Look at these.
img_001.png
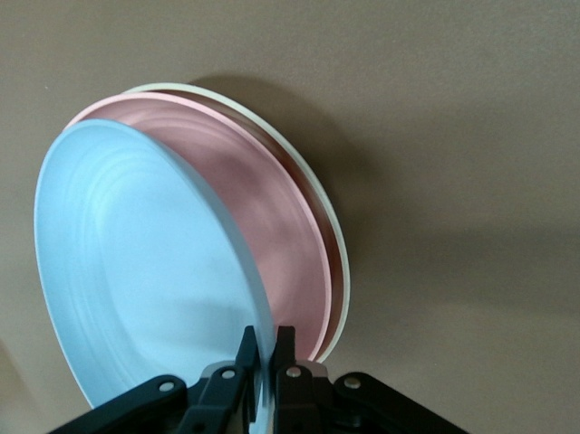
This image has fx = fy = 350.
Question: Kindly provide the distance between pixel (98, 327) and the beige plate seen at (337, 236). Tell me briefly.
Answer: ~18.0 cm

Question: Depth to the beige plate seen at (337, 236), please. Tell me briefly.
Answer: 18.7 cm, roughly.

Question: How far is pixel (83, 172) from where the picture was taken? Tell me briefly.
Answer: That's 20.3 cm.

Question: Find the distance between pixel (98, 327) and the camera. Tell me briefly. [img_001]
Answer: Estimated at 24.1 cm.

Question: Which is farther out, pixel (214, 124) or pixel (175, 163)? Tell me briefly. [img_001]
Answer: My answer is pixel (214, 124).

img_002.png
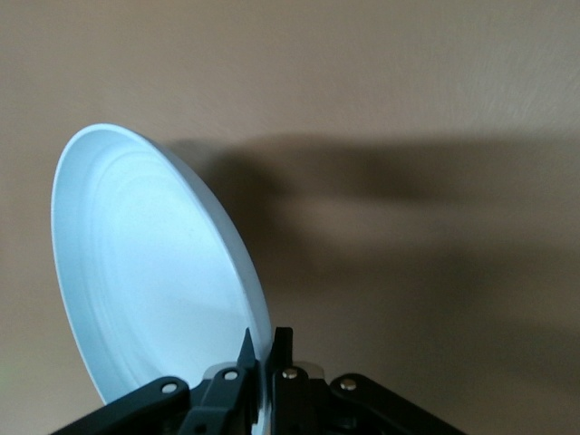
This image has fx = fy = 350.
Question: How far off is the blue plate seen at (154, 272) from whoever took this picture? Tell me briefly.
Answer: The camera is 21.9 cm from the blue plate seen at (154, 272).

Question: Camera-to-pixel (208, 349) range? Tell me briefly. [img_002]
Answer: Somewhere near 20.9 cm.

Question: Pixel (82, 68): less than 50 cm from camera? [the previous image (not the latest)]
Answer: Yes

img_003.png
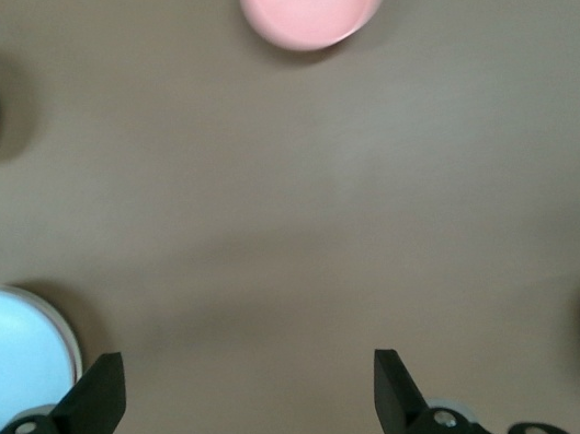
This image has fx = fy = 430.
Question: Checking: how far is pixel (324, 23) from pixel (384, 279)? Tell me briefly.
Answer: It comes to 28.6 cm.

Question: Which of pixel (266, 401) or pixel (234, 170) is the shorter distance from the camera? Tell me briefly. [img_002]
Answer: Pixel (266, 401), it seems.

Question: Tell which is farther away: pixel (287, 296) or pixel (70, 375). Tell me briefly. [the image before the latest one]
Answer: It would be pixel (70, 375).

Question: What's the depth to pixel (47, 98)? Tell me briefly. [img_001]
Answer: Maybe 27.5 cm.

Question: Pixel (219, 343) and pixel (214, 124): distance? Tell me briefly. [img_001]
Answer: About 12.6 cm apart.

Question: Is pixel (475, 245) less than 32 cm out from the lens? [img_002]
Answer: Yes

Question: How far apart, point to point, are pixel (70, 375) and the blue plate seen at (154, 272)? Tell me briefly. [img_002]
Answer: The distance is about 28.4 cm.

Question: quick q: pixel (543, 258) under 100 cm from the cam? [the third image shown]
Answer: Yes

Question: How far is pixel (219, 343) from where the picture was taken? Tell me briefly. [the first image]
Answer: It's about 20.4 cm away.

